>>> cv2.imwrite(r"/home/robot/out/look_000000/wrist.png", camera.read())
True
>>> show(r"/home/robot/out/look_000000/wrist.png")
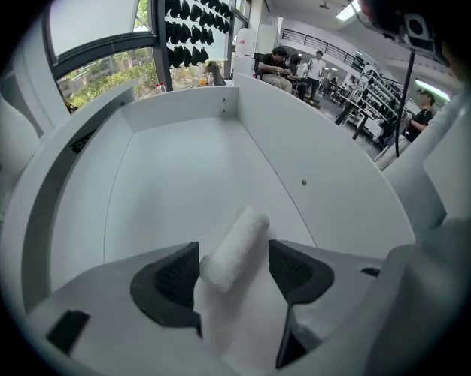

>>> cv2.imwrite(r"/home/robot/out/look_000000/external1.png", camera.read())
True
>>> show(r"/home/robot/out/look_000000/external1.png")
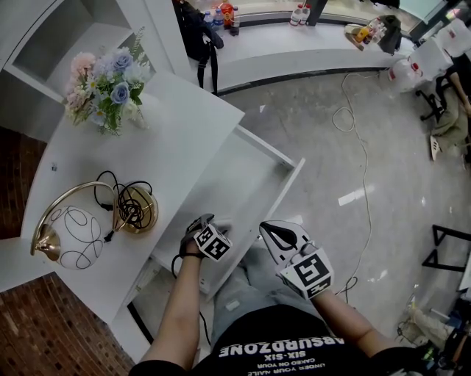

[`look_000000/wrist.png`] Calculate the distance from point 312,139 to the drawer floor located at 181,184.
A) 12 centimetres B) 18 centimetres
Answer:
B)
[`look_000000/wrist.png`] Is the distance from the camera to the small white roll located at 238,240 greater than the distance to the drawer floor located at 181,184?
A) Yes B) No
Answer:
B)
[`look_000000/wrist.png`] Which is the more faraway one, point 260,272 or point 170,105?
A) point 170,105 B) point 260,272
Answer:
A)
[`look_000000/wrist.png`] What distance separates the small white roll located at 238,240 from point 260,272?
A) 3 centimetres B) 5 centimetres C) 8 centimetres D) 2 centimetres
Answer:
B)
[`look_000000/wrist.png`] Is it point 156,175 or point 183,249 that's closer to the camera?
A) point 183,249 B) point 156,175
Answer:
A)
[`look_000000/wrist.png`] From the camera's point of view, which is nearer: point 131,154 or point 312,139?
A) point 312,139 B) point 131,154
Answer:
A)
